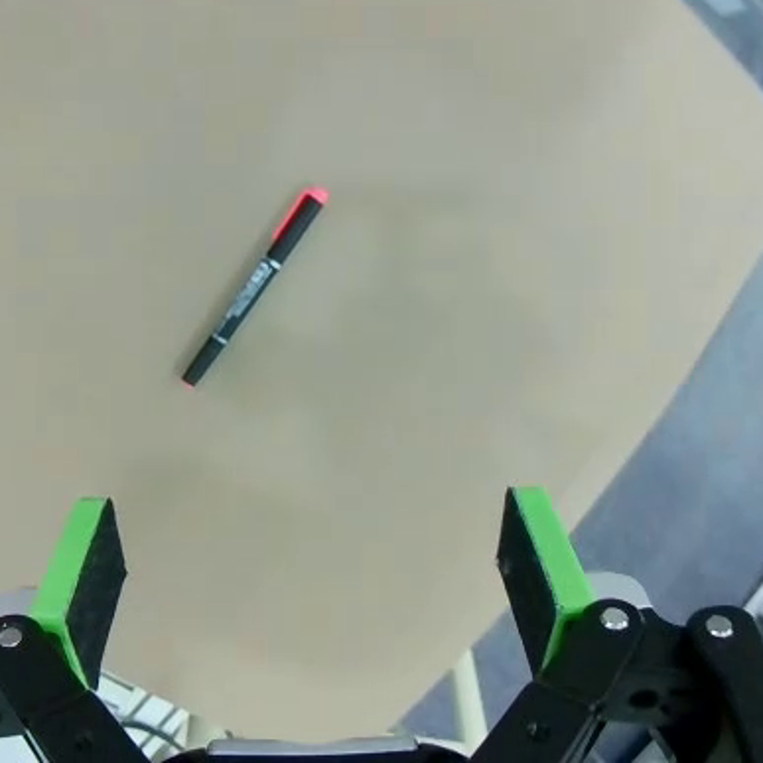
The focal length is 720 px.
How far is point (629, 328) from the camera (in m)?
0.44
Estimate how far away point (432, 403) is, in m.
0.43
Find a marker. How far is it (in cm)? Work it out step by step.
Position in the image: (310, 202)
Endpoints: (188, 385), (319, 188)
Size in the image = sqrt((319 - 188)^2 + (385 - 188)^2) = 237 px
Real size ≈ 13.3 cm
Depth = focal length * real size / size in the image = 720 * 13.3 / 237 = 40.4 cm
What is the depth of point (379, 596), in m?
0.46
